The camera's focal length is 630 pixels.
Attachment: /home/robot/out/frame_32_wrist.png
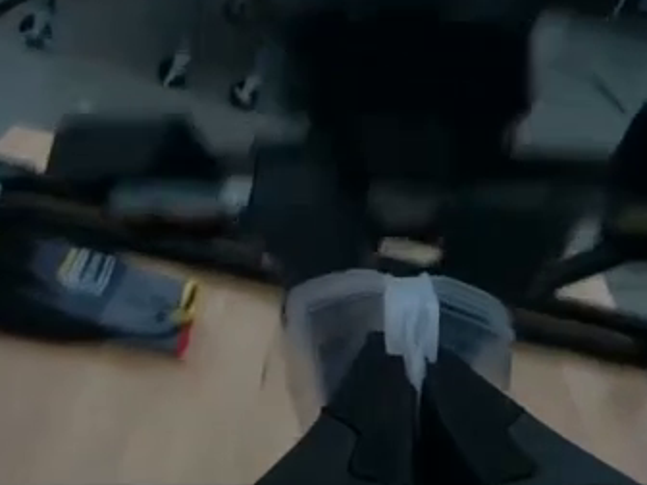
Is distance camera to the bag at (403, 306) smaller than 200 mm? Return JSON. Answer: {"result": true}
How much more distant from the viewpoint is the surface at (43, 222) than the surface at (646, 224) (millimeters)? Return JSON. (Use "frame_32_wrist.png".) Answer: {"result_mm": 420}
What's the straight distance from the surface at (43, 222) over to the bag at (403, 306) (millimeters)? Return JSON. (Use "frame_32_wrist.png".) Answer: {"result_mm": 541}
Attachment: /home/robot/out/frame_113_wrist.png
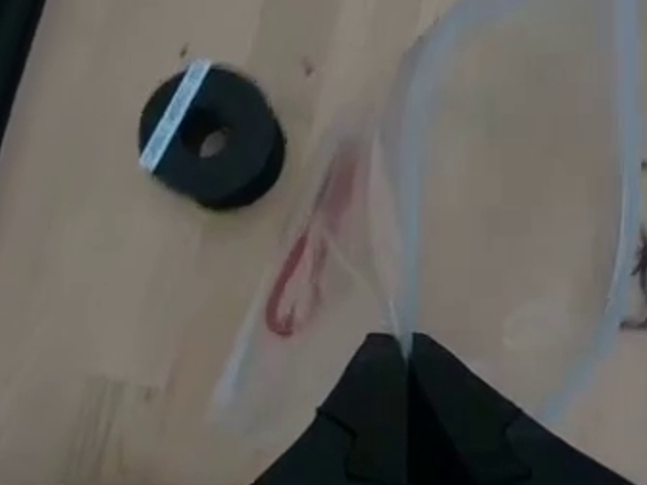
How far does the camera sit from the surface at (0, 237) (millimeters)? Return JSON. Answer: {"result_mm": 346}
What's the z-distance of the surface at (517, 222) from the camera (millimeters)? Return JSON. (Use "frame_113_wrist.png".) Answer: {"result_mm": 310}
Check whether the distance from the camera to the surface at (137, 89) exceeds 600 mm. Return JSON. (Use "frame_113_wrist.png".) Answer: {"result": false}
